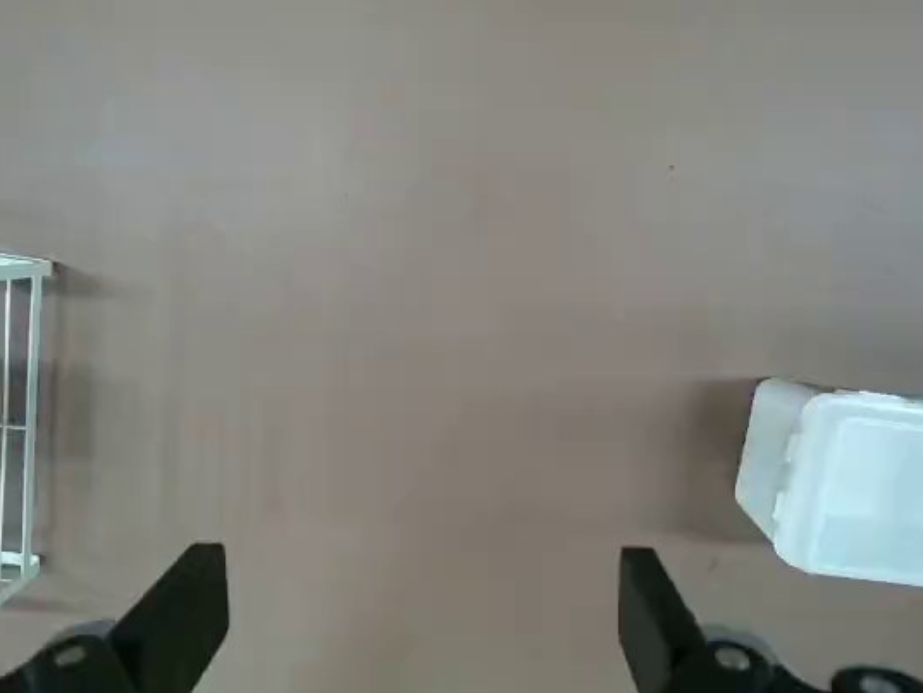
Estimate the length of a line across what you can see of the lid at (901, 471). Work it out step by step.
Real size ≈ 14.7 cm
Endpoints: (889, 580), (910, 400)
Apparent size = √((910 - 889)² + (580 - 400)²) = 181 px
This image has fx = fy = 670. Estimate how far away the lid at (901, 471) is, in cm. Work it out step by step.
Distance = focal length · real size / apparent size = 670 · 14.7 / 181 = 54.4 cm
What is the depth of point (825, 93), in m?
0.607
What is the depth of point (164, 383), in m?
0.641
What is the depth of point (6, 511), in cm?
65.6
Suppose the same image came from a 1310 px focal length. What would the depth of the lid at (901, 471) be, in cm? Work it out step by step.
Distance = focal length · real size / apparent size = 1310 · 14.7 / 181 = 106.4 cm
